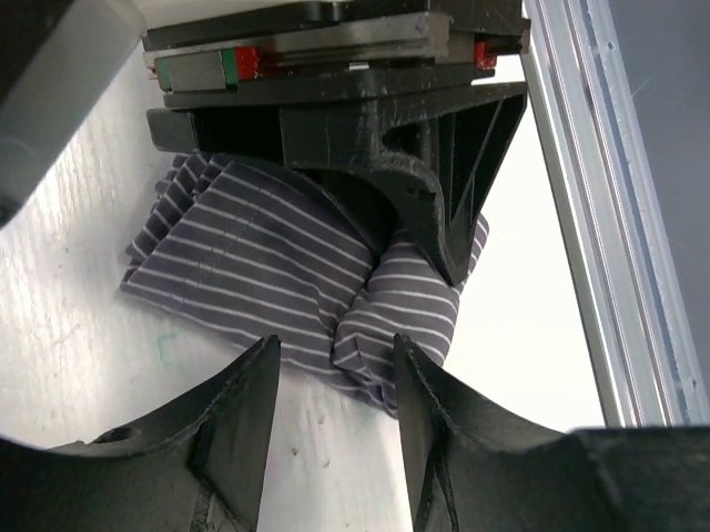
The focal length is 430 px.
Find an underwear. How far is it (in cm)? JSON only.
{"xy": [277, 266], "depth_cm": 16.9}
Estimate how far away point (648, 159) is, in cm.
30.5
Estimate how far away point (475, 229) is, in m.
0.172
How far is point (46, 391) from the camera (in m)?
0.143
